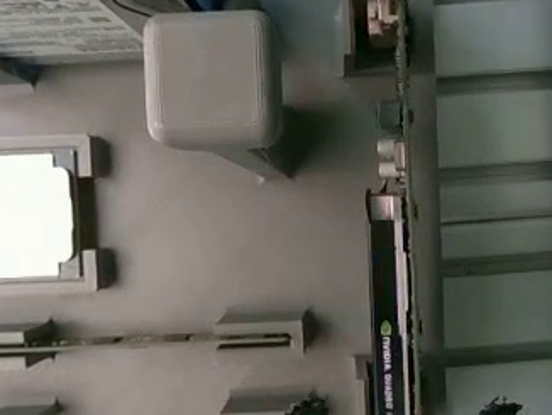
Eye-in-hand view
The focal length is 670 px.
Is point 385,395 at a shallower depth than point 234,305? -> Yes
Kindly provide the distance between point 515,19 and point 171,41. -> About 7.4 inches apart.
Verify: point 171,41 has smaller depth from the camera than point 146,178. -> Yes
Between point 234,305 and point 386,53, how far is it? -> I'd say 4.9 inches.
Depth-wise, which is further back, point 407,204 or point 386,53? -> That would be point 386,53.
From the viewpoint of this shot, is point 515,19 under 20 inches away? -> Yes
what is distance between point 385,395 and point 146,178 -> Estimated: 5.6 inches.
